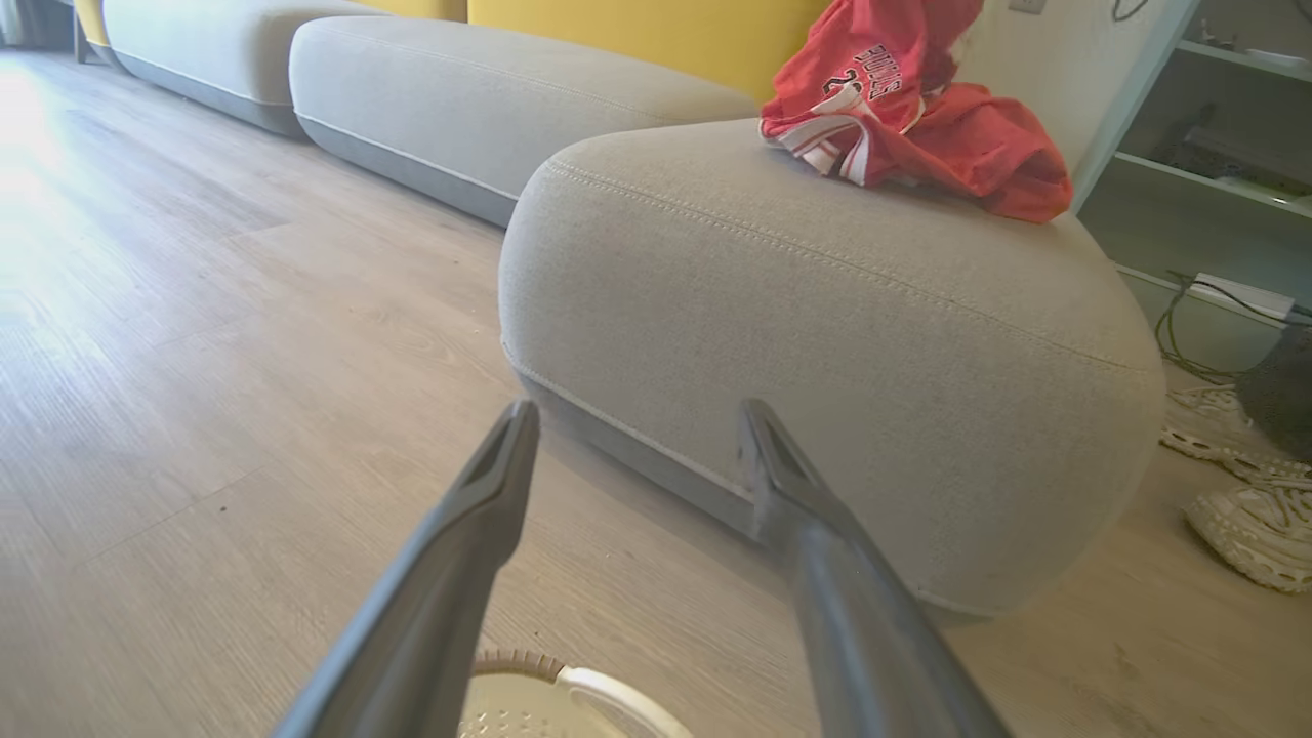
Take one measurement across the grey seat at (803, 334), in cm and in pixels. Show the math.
True size ≈ 53.8 cm
Opposite edges: (511, 224), (1148, 464)
Size in pixels = √((1148 - 511)² + (464 - 224)²) = 681 px
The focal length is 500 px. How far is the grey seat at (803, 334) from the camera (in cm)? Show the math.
Depth = focal length × true size / size in pixels = 500 × 53.8 / 681 = 39.5 cm
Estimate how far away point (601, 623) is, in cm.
45.7
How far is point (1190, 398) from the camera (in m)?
1.02
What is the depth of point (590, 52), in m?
1.22
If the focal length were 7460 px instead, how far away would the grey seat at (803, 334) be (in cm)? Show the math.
Depth = focal length × true size / size in pixels = 7460 × 53.8 / 681 = 589.4 cm
